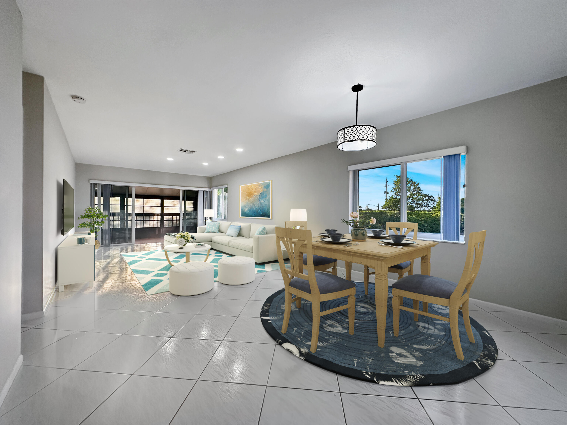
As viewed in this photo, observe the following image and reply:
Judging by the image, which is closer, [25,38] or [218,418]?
[218,418]

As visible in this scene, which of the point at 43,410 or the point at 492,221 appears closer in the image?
the point at 43,410

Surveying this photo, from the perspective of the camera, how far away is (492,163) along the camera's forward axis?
9.16ft

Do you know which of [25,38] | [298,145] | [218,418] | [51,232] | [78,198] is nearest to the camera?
[218,418]

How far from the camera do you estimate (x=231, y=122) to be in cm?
365

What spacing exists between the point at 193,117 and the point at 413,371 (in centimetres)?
374

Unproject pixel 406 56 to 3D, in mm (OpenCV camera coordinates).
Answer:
(1068, -1352, 2086)

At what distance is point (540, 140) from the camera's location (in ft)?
8.18

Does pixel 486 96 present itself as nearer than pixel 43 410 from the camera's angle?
No

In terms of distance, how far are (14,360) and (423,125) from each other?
15.4ft

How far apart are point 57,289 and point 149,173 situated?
16.9ft

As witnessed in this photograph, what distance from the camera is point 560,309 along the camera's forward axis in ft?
7.84

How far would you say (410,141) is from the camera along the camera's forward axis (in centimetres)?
352

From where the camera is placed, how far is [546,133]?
2.46m

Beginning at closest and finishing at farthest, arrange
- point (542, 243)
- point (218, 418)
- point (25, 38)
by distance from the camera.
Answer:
point (218, 418)
point (25, 38)
point (542, 243)

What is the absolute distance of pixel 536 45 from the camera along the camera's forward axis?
6.39ft

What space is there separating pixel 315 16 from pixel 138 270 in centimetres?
453

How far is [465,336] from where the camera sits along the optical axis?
2.07 meters

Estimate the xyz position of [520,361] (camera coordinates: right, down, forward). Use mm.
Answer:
(1722, 1083, 1750)

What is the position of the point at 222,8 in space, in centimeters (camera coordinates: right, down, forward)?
(-41, -138, 162)

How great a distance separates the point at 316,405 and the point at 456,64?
9.60 feet

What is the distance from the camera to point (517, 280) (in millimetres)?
2637

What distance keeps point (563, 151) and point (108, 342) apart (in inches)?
179
